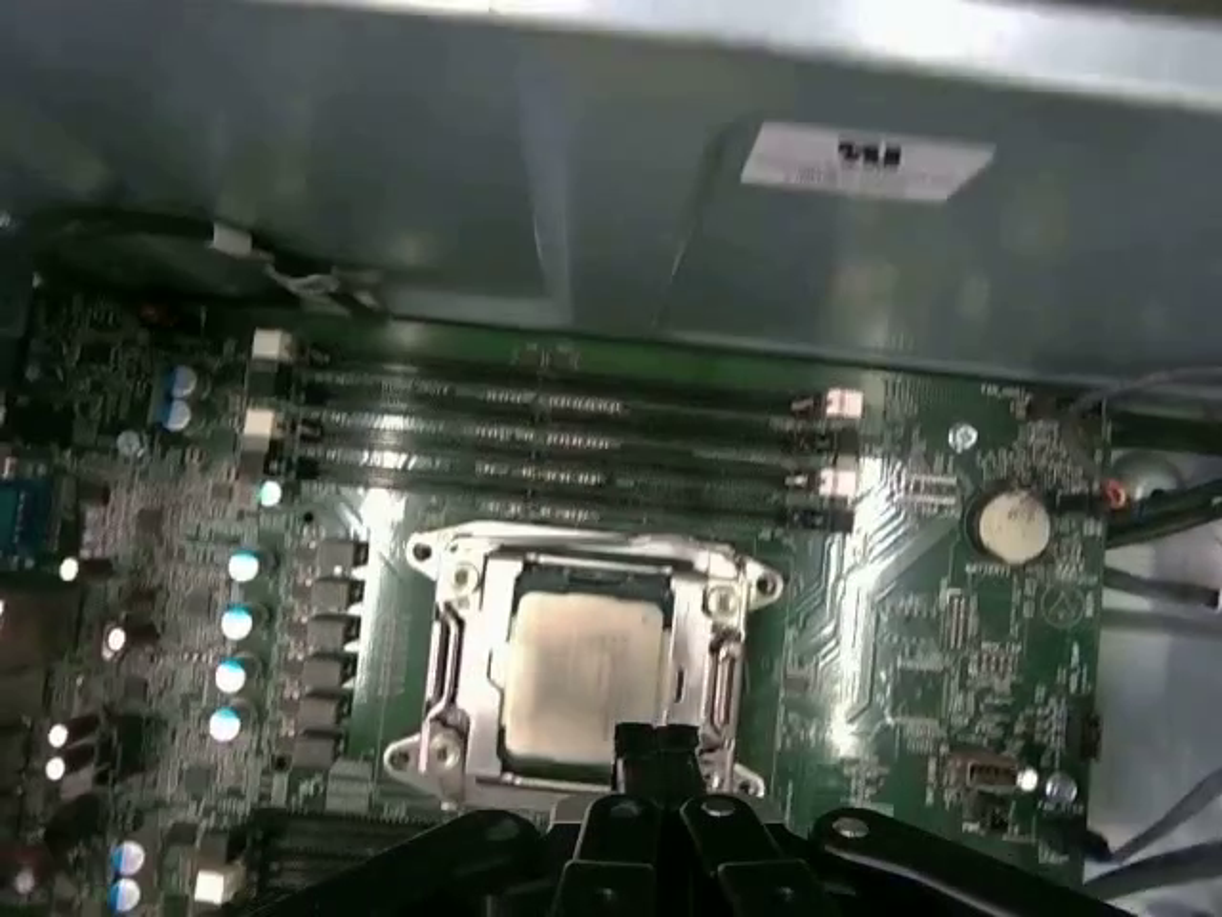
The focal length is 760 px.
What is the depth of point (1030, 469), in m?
0.21
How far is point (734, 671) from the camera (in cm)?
20.1
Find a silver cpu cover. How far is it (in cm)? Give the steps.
Position in the image: (569, 631)
Edges: (430, 659), (740, 683)
Size in the image = √((740 - 430)² + (683 - 659)²) = 311 px
Real size ≈ 8.2 cm
Depth = focal length · real size / size in the image = 760 · 8.2 / 311 = 20.0 cm
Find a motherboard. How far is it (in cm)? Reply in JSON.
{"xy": [264, 511], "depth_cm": 20.4}
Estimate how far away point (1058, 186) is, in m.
0.10
